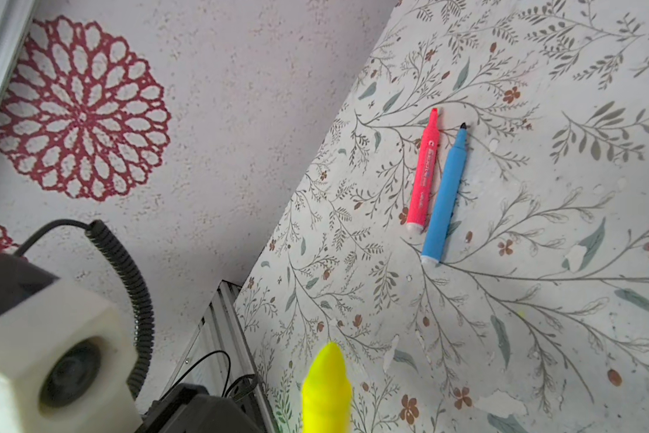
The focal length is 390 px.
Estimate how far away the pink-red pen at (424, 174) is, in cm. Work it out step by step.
Actual size ~ 11.4 cm
Edges: (415, 225), (437, 109)
Size in the image = sqrt((437 - 415)**2 + (225 - 109)**2) = 118 px
Distance from the camera = focal length * actual size / size in the image = 390 * 11.4 / 118 = 37.7 cm
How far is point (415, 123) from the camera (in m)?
0.408
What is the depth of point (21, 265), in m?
0.113
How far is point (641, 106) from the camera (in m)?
0.242
